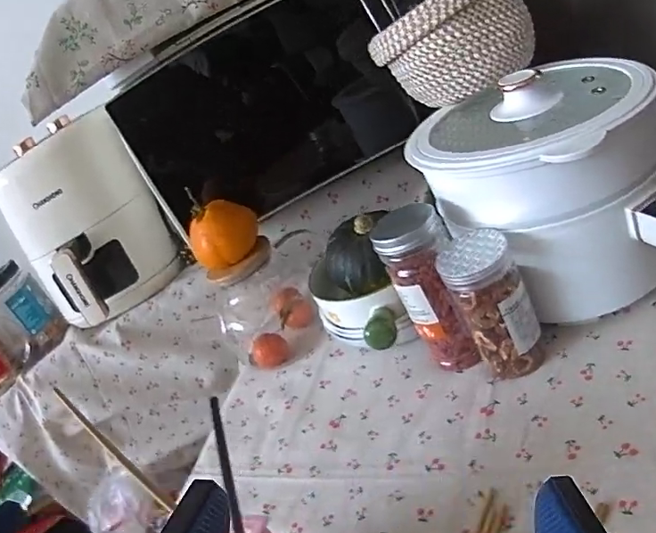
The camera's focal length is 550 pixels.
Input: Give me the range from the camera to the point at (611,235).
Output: around 38.5 centimeters
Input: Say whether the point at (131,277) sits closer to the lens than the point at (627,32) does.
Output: no
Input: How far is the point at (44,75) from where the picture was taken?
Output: around 55.1 centimeters
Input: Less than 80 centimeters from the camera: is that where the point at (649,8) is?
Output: yes
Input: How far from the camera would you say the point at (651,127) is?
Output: around 36.7 centimeters
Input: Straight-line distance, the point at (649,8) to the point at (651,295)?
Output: around 35.6 centimeters
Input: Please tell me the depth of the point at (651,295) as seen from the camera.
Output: around 42.8 centimeters
